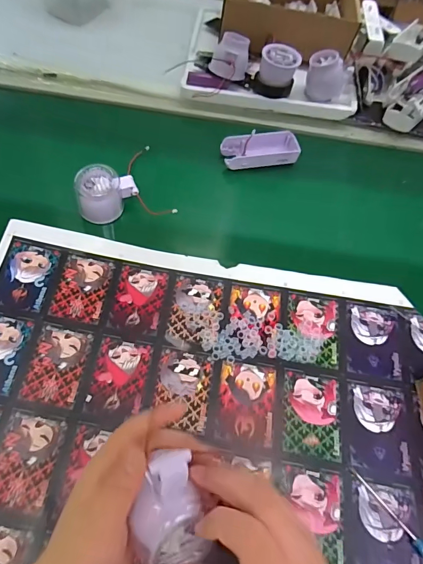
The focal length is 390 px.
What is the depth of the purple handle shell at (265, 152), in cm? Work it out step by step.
Edge pixels: (221, 153), (299, 145)
Real span ≈ 11.9 cm
Span in pixels = √((299 − 221)² + (153 − 145)²) = 78 px
Depth = focal length × real span / span in pixels = 390 × 11.9 / 78 = 59.5 cm
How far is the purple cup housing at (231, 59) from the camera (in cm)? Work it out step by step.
Edge pixels: (239, 33), (224, 79)
Real span ≈ 7.3 cm
Span in pixels = √((239 − 224)² + (79 − 33)²) = 48 px
Depth = focal length × real span / span in pixels = 390 × 7.3 / 48 = 59.3 cm
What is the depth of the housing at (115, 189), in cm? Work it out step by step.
Edge pixels: (75, 175), (177, 212)
Real span ≈ 14.6 cm
Span in pixels = √((177 − 75)² + (212 − 175)²) = 109 px
Depth = focal length × real span / span in pixels = 390 × 14.6 / 109 = 52.2 cm
